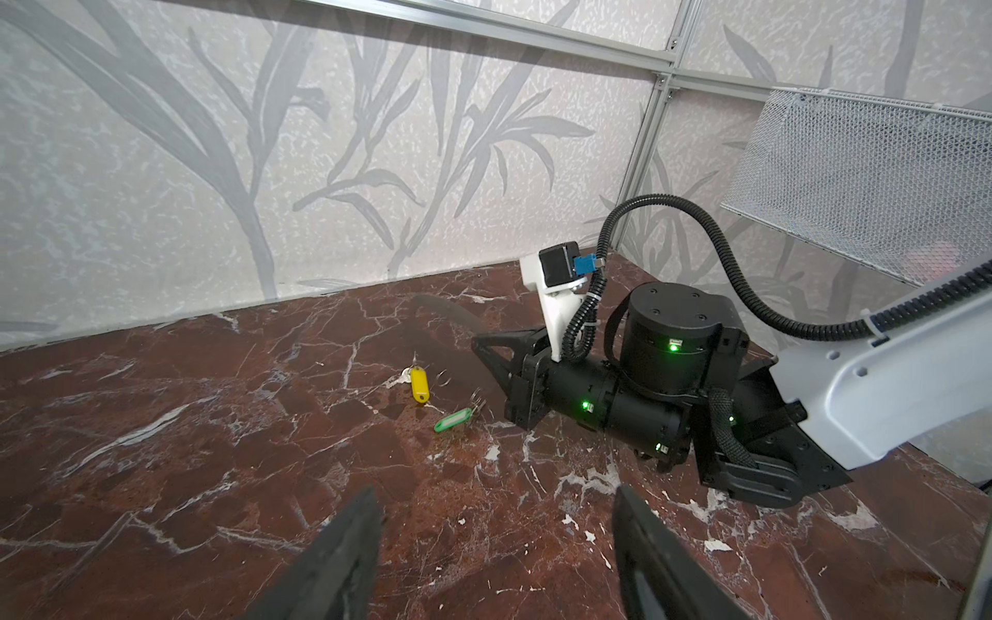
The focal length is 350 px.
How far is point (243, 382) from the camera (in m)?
0.43
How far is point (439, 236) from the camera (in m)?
0.70
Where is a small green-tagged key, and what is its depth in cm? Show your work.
Position in the image: (460, 416)
Edges: (434, 428), (472, 411)
Size in pixels = √((472 − 434)² + (428 − 411)²) = 42 px
Real size ≈ 4.9 cm
Distance = focal length × real size / size in pixels = 350 × 4.9 / 42 = 40.8 cm
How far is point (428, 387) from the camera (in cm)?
46.4
